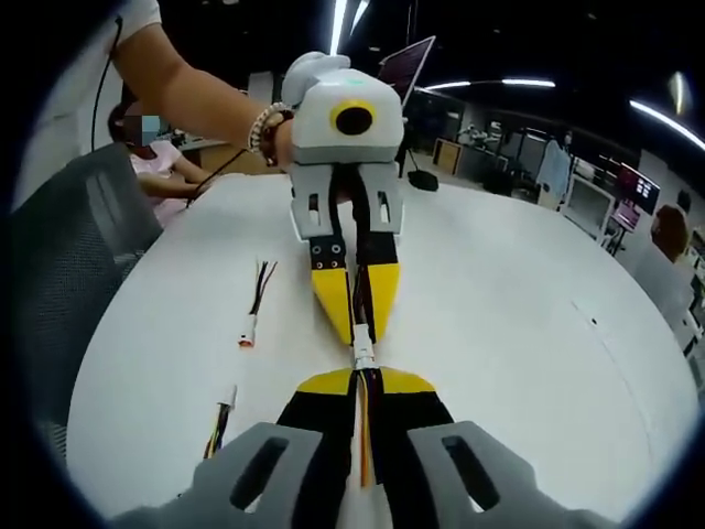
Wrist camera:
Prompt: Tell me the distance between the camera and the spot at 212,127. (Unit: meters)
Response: 0.188

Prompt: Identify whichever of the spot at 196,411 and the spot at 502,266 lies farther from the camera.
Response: spot at 502,266

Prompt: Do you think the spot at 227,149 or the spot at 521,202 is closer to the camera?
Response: spot at 521,202

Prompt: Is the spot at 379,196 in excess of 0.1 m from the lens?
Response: yes

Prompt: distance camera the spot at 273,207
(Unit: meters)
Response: 0.334

